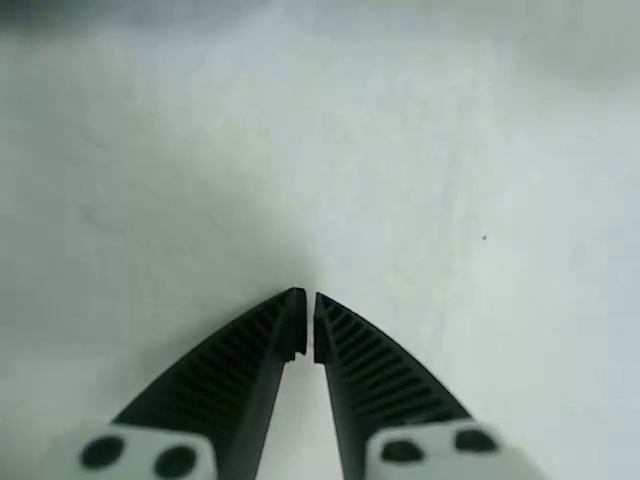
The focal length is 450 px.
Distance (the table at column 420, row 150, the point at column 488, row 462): 8.2 centimeters.
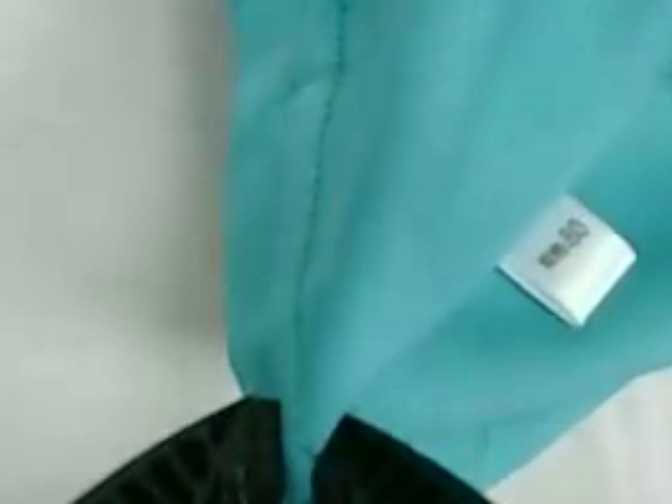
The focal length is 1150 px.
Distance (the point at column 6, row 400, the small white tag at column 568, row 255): 10.8 centimeters.
